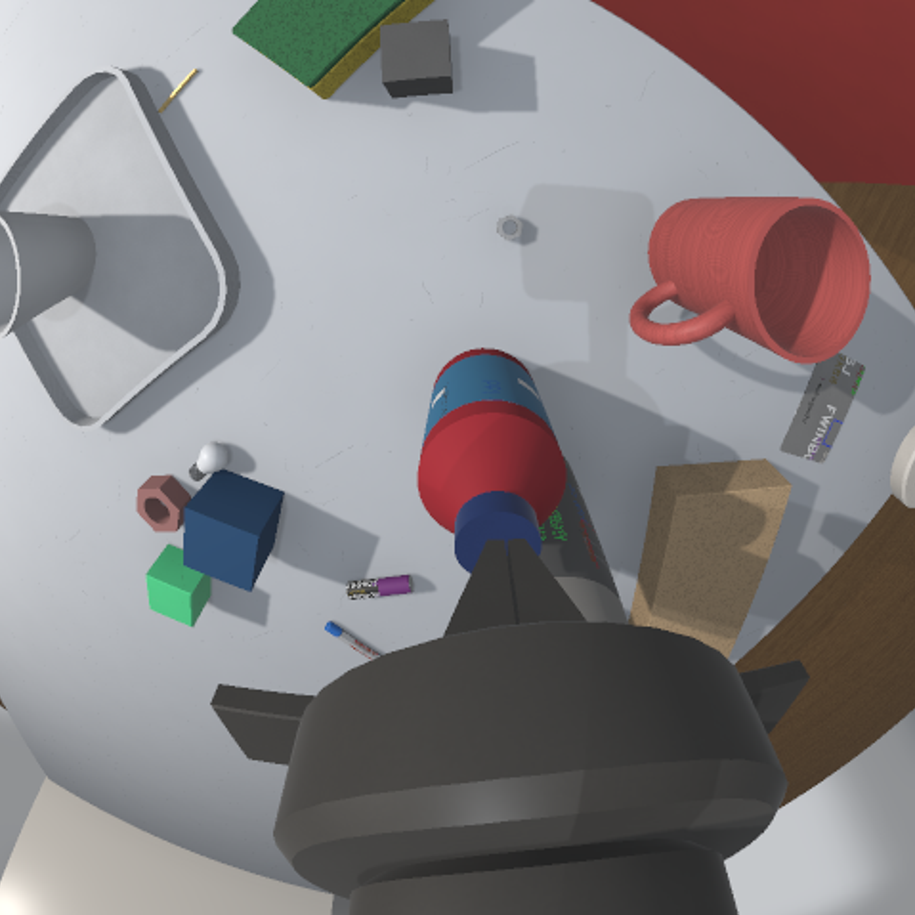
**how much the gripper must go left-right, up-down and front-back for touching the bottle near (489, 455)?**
0.1 inches to the left; 0.2 inches up; 2.1 inches forward

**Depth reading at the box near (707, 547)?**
11.7 inches

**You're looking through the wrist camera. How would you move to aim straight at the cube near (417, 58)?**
1.3 inches to the left; 6.9 inches up

